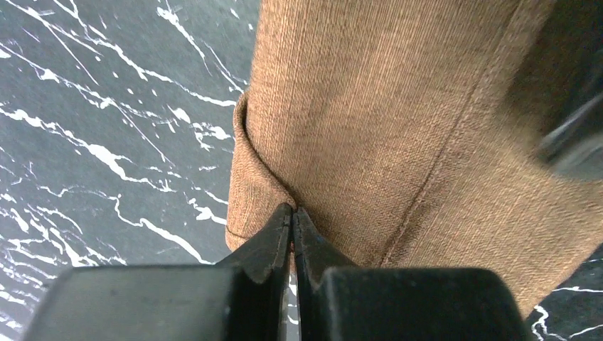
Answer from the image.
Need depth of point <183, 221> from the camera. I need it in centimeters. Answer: ~19.6 centimeters.
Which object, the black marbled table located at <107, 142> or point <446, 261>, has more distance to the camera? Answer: The black marbled table located at <107, 142>.
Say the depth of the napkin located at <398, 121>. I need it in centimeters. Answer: ~12.0 centimeters.
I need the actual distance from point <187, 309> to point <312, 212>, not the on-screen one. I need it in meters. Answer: ~0.116 meters.
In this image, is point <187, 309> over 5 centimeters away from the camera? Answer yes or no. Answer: No.
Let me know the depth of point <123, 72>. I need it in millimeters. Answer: ~155 millimeters.
